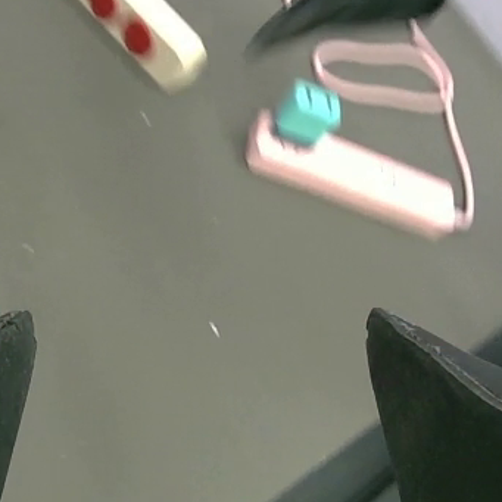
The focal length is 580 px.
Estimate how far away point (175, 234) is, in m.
0.442
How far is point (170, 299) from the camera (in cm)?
41.7
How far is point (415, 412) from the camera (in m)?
0.115
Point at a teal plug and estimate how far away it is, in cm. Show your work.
Position in the image: (309, 115)
Edges: (296, 143), (323, 87)
Size in the image = √((323 − 296)² + (143 − 87)²) = 62 px
Physical size ≈ 4.9 cm
Distance = focal length × physical size / size in the image = 580 × 4.9 / 62 = 45.8 cm
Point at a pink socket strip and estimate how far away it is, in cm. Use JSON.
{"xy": [355, 175], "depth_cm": 50.1}
